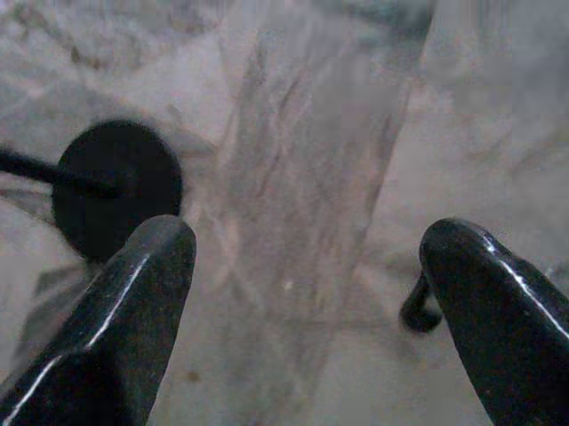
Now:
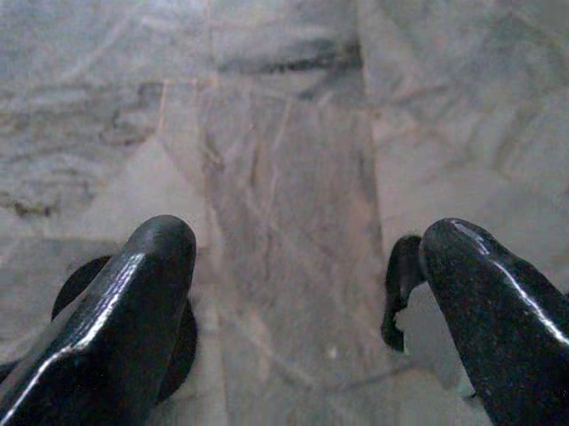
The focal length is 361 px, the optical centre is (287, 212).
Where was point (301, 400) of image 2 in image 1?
[243, 316]
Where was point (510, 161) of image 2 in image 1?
[530, 174]
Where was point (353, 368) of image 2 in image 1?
[301, 306]
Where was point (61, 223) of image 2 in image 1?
[105, 79]
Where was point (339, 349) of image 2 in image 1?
[295, 283]
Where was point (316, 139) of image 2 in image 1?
[356, 87]
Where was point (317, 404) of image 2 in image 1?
[256, 325]
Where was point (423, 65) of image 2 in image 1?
[484, 55]
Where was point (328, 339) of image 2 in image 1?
[289, 270]
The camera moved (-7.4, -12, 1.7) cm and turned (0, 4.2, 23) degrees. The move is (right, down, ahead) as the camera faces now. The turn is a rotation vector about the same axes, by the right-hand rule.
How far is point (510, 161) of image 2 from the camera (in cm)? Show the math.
Same point in image 1: (530, 174)
Lens distortion: small
With the camera's turn undone = (530, 174) rotated by (0, -4.2, -23) degrees = (462, 93)
Disparity in y = 93 - 161 = -68 px
Pixels from centre = 93 - 212 = -119 px
Depth = (focal length × move down - pixels from centre × move ahead) / disparity = (361 × (-12) - (-119) × 1.7) / (-68) = (-4332 - (-202.3)) / (-68) = -4129.7 / (-68) = 60.7 cm
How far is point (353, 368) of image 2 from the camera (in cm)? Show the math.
Same point in image 1: (301, 306)
Lens distortion: small
With the camera's turn undone = (301, 306) rotated by (0, -4.2, -23) degrees = (311, 298)
Disparity in y = 298 - 368 = -70 px
Pixels from centre = 298 - 212 = 86 px
Depth = (focal length × move down - pixels from centre × move ahead) / disparity = (361 × (-12) - 86 × 1.7) / (-70) = (-4332 - 146.2) / (-70) = -4478.2 / (-70) = 64.0 cm
